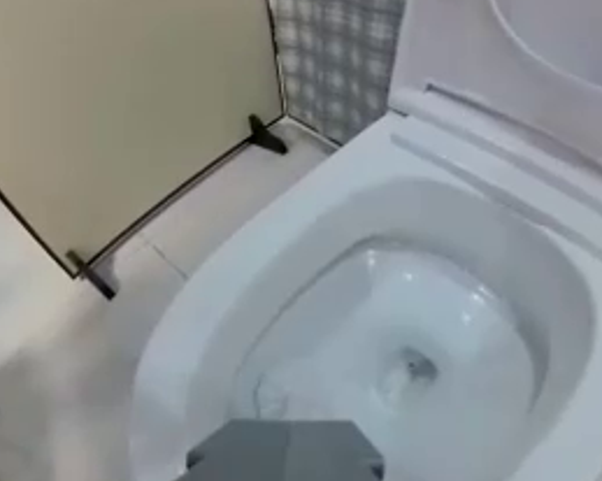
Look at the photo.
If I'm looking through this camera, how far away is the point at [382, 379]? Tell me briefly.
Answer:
Approximately 45.6 centimetres.
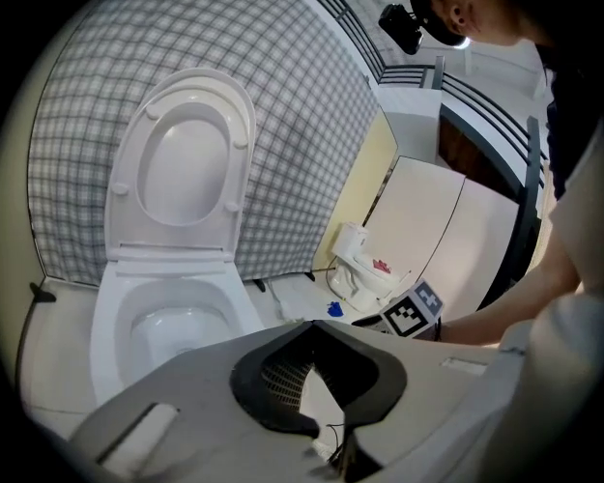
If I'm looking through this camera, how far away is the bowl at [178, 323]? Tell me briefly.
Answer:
Approximately 32.6 centimetres.
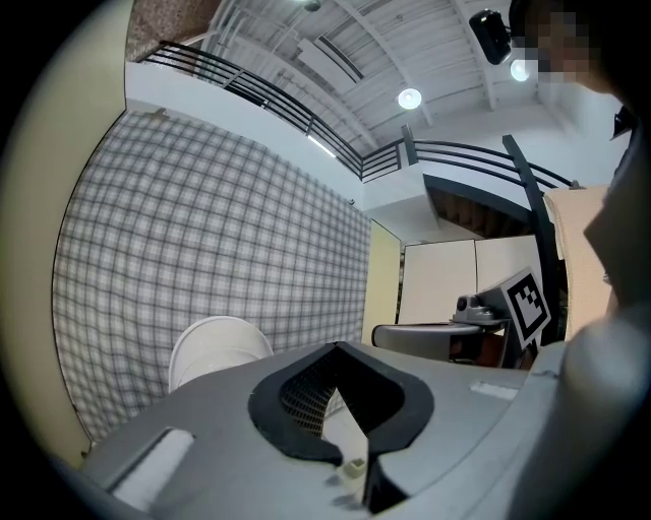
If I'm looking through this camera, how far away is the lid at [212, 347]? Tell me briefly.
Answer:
Approximately 33.6 centimetres.
